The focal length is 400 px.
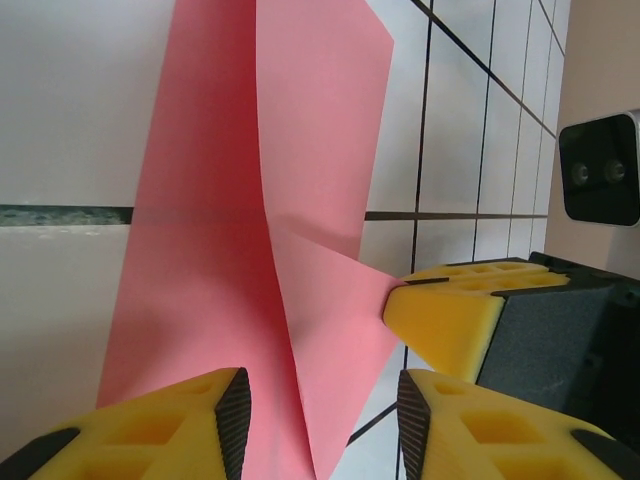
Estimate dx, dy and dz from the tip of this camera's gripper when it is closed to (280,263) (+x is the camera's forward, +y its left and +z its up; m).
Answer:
(0.036, 0.014, 0.027)

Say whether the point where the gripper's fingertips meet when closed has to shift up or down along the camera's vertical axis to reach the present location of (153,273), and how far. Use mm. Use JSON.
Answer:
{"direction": "up", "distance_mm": 27}

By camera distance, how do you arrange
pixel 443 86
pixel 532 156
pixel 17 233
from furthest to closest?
pixel 532 156
pixel 443 86
pixel 17 233

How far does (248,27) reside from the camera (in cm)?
11.0

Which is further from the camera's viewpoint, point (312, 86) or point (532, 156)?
point (532, 156)

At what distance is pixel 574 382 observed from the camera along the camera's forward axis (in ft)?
0.43

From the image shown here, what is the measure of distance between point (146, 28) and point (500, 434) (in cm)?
11.1

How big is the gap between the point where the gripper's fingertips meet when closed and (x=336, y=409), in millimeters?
75

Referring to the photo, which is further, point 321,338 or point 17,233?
point 321,338

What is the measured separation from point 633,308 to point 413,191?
0.10m

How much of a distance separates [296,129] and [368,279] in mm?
63

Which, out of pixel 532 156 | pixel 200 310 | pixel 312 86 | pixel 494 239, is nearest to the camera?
pixel 200 310

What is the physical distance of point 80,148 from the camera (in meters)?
0.08

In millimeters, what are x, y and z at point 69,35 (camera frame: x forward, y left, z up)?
(77, 49, 41)

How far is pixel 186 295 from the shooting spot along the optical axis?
0.340ft

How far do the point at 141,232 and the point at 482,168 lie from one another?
25.4cm

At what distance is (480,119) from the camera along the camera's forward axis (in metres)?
0.27

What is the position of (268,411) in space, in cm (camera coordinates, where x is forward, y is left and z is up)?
(13.3, 1.7, -5.7)

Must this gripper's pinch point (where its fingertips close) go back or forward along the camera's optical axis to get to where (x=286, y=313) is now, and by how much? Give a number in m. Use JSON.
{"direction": "forward", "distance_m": 0.040}

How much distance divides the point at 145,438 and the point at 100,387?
0.02 meters

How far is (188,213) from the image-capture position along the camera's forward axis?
0.333ft

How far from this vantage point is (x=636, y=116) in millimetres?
137

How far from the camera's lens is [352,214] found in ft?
0.52

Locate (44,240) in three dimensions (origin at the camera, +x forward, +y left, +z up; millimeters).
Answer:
(77, 54, 0)

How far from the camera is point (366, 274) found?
6.05 inches

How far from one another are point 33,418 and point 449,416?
3.19 inches
